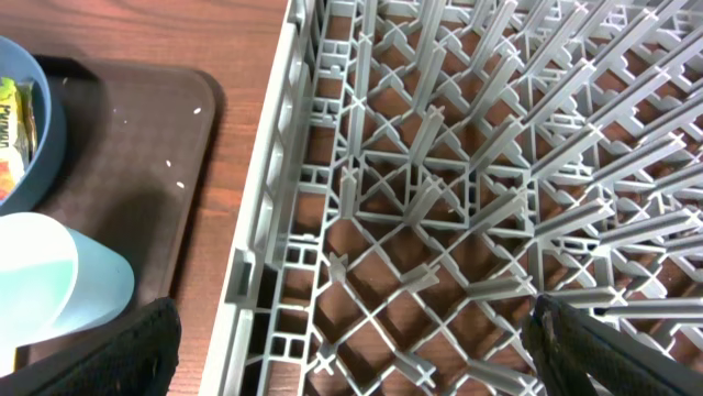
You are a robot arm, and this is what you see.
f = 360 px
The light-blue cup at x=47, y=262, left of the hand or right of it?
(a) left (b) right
(a)

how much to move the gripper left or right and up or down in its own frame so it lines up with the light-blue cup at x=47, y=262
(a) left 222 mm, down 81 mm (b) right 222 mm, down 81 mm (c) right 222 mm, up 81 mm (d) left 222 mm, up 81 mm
(a)

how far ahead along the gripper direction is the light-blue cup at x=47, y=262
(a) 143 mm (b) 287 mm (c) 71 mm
(a)

